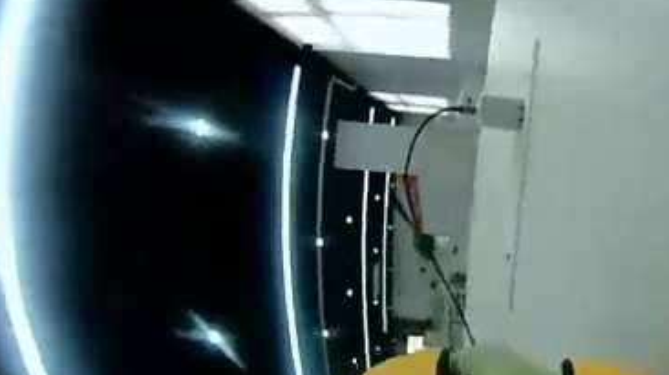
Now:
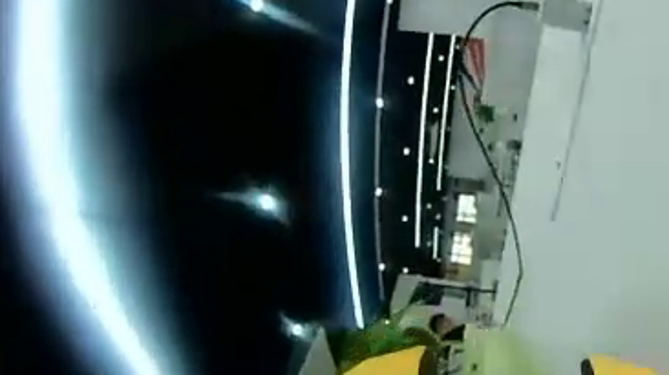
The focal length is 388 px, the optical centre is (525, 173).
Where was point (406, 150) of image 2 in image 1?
[350, 292]
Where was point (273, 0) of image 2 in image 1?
[215, 129]
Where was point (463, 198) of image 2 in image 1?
[412, 339]
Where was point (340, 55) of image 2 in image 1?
[283, 186]
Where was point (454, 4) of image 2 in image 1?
[387, 139]
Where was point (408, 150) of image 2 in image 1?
[351, 292]
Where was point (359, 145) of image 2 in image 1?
[303, 284]
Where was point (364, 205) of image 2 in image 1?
[313, 348]
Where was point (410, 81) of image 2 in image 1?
[348, 220]
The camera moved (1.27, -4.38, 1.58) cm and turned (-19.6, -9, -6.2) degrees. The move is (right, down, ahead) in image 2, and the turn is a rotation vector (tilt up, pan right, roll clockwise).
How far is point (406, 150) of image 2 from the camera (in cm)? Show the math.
Match in image 1: (350, 292)
Lens distortion: too large to triangulate
Estimated depth: about 569.3 cm
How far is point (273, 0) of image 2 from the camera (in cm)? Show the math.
Match in image 1: (215, 129)
Lens distortion: too large to triangulate
Estimated depth: about 271.5 cm
